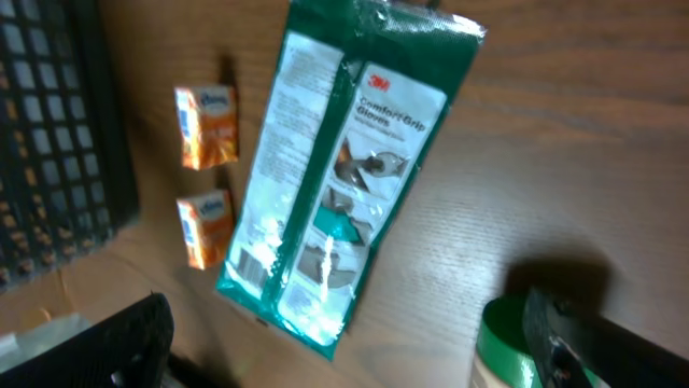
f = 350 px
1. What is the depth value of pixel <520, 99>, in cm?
21 cm.
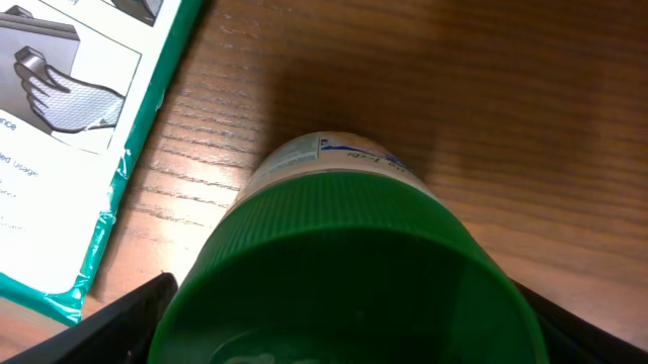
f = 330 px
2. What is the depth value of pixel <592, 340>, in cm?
6 cm.
